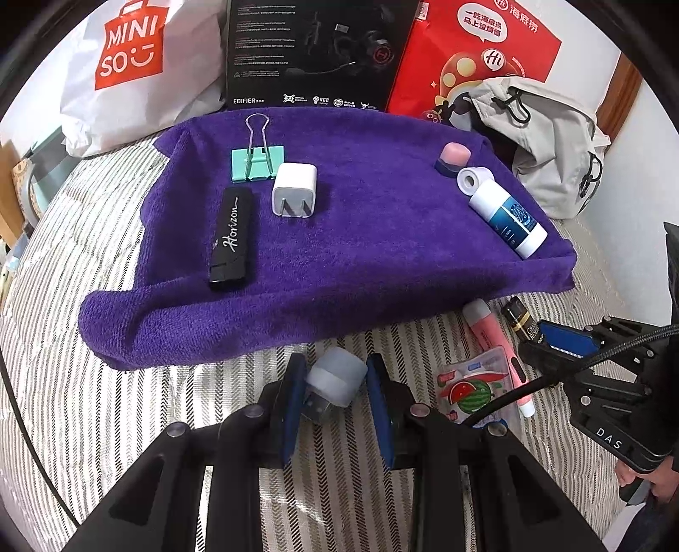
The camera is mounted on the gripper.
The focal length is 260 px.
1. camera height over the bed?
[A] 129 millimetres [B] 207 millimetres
A
